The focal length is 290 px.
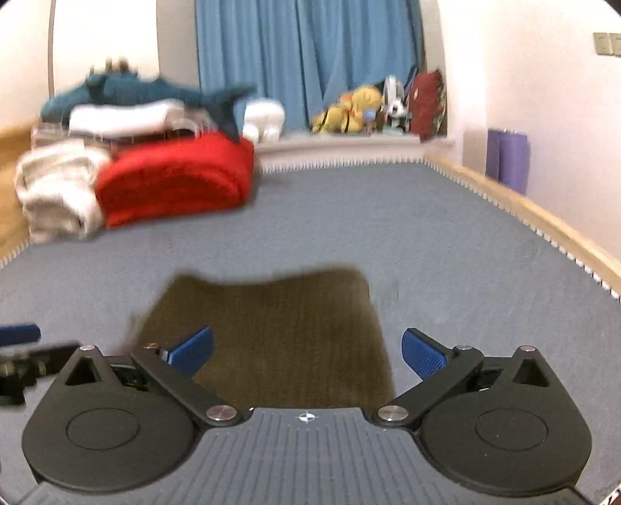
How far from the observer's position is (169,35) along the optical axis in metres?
1.100

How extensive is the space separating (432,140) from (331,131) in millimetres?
554

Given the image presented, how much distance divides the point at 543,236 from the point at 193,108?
124.4 cm

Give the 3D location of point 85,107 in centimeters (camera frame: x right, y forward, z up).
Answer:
(-97.0, 83.3, 65.8)

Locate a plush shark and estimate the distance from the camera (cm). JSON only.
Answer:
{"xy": [155, 93], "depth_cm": 89.4}

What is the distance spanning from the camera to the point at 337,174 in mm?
1237

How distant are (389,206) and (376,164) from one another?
0.612m

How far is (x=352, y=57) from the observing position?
1.662 metres

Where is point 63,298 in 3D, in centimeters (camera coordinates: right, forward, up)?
(-63.6, 54.0, -9.8)

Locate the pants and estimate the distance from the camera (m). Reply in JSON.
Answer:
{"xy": [280, 330], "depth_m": 0.343}

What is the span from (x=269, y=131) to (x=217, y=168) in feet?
2.028

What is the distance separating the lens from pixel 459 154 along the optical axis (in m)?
1.349

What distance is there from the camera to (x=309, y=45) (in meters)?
1.583

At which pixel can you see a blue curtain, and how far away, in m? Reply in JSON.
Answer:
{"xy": [303, 58], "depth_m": 1.633}

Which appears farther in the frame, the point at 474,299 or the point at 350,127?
the point at 350,127

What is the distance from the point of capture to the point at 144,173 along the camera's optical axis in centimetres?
80.7

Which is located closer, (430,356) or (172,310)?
(430,356)

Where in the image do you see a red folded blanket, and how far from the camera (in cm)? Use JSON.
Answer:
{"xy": [175, 187], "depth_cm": 85.8}

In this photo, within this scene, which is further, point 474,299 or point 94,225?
point 94,225

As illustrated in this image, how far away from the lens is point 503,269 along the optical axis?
0.495 meters

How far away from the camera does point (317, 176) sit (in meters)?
1.216
